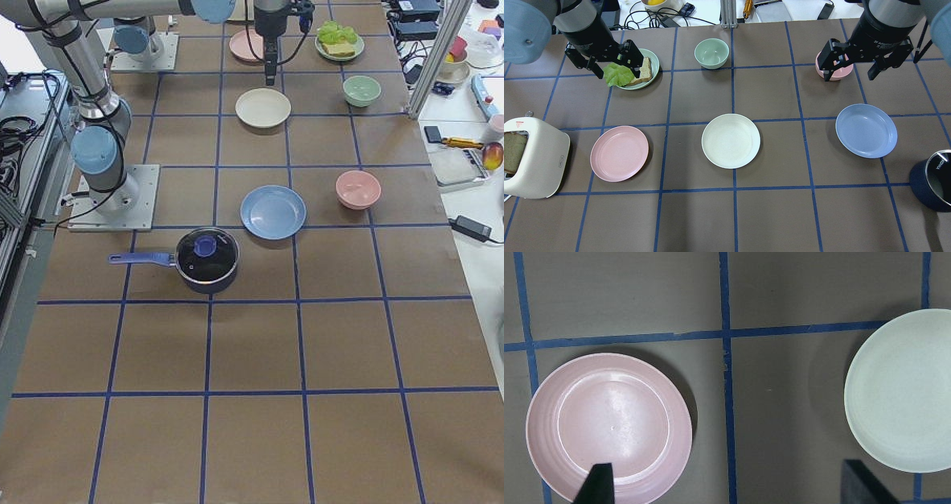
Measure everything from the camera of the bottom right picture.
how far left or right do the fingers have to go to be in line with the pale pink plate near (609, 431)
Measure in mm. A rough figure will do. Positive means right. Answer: -125
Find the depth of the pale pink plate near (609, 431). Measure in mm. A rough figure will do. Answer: 478
